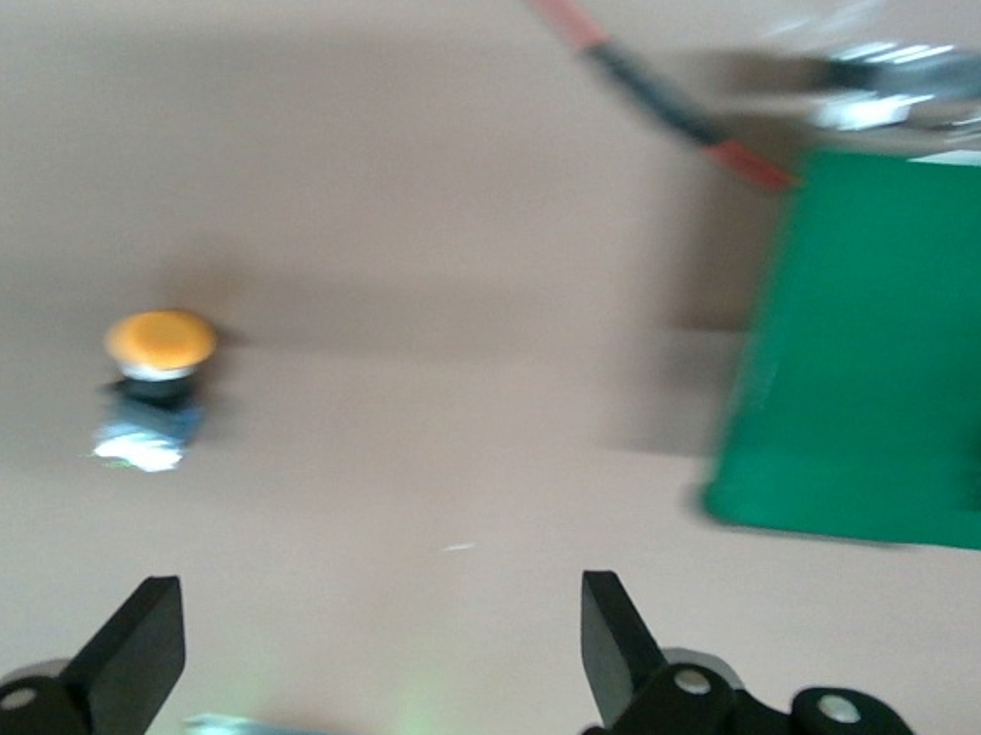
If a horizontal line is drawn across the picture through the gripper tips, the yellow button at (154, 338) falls above it.
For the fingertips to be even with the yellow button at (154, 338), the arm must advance 15 centimeters.
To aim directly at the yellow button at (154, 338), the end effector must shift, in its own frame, up.
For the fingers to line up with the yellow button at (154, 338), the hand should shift 12 centimeters to the left.
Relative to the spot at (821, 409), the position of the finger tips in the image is lower.
